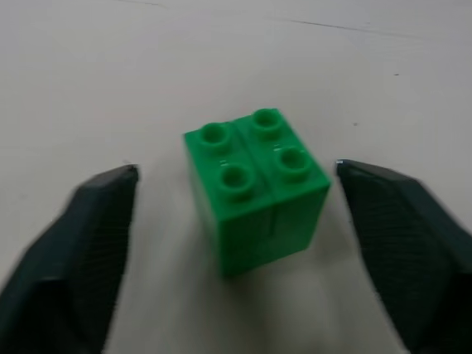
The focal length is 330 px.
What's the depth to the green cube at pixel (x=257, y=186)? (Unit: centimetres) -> 8.6
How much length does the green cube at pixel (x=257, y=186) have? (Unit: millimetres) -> 47
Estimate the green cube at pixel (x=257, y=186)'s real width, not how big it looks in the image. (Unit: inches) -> 1.3
